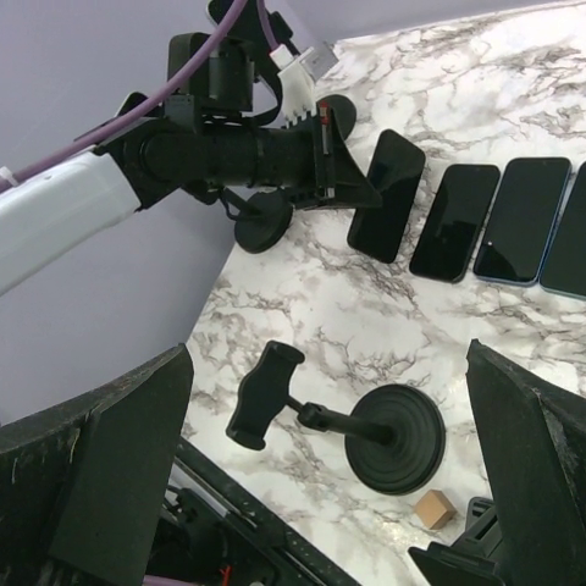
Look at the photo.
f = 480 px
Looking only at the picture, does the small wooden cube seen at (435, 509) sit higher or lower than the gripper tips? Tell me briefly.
The small wooden cube seen at (435, 509) is lower in the picture.
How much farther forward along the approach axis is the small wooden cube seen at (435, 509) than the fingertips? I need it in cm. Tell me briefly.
Approximately 4.8 centimeters.
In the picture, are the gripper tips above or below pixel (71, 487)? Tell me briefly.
The gripper tips appear above pixel (71, 487) in the picture.
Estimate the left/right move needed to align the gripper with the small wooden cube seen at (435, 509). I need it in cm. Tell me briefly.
Estimate: 8.6 centimeters to the right.
